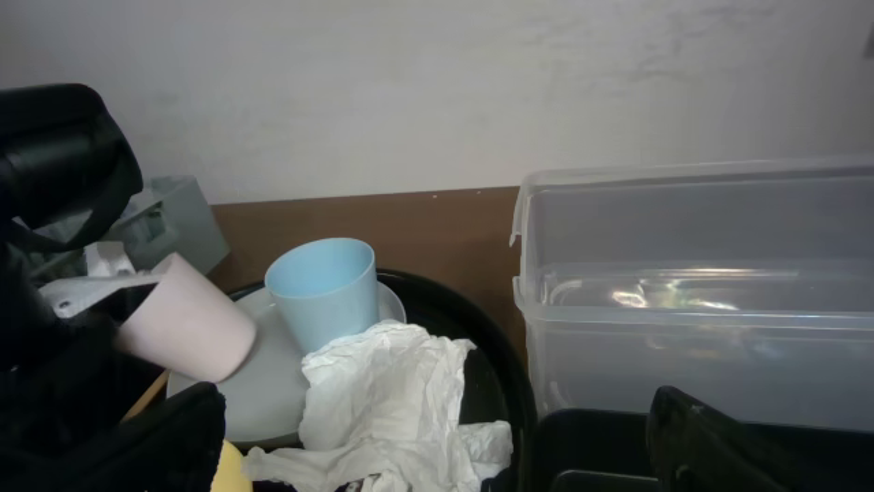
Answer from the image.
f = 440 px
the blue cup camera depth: 345 millimetres
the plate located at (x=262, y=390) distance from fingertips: 284 millimetres
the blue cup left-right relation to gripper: left
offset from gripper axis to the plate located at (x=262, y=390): 131 millimetres to the left / 169 millimetres down
